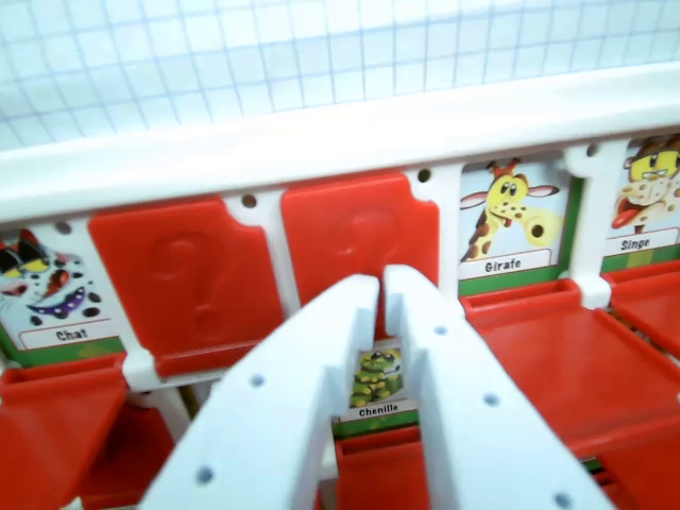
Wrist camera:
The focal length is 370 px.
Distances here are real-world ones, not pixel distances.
**Question:** Can you estimate how far point (x=472, y=72) is from point (x=101, y=250)? Don't use digits.
**Answer:** seven centimetres

**Question:** how far away is point (x=573, y=346) from the camera in this shot
Don't use digits.
**Answer:** seven centimetres

**Question:** What depth does the camera see point (x=260, y=130) at? Don't use digits.
**Answer:** six centimetres

**Question:** So is point (x=219, y=295) further from the camera than 5.4 centimetres, would you say? True or false?
**Answer:** true

**Question:** How far is it from point (x=340, y=165) over to point (x=471, y=234)? Don't use digits.
**Answer:** three centimetres

**Question:** What distance is point (x=471, y=234) from the camera at? Don't use digits.
**Answer:** eight centimetres

